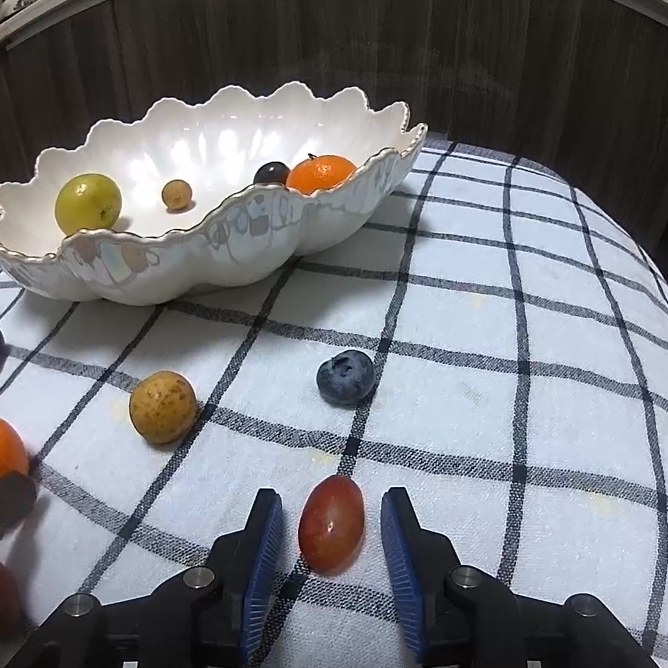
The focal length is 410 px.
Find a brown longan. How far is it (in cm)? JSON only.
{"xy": [163, 408], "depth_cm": 13.5}
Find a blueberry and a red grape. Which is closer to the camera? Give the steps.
Blueberry: pixel (344, 375), depth ≈ 15.0 cm
Red grape: pixel (332, 523), depth ≈ 11.2 cm
Compare the depths: 11.2 < 15.0
Closer to the camera: red grape
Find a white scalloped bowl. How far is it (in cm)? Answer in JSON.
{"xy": [166, 263], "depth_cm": 14.4}
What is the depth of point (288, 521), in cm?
12.6
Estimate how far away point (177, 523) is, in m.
0.125
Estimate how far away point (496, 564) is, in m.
0.111
